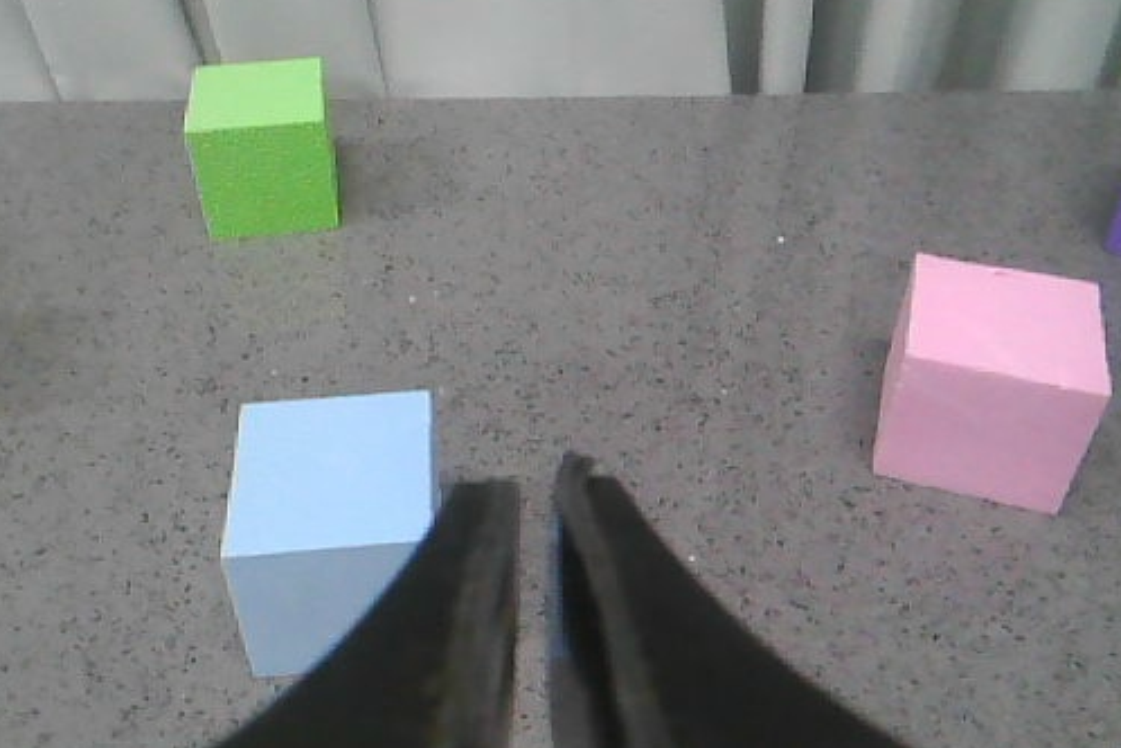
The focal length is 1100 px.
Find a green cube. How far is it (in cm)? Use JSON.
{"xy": [259, 131], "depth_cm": 49.2}
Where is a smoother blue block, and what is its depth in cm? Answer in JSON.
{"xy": [334, 490], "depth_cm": 32.4}
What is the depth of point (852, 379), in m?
0.444
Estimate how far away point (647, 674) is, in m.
0.077
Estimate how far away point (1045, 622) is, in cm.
35.6
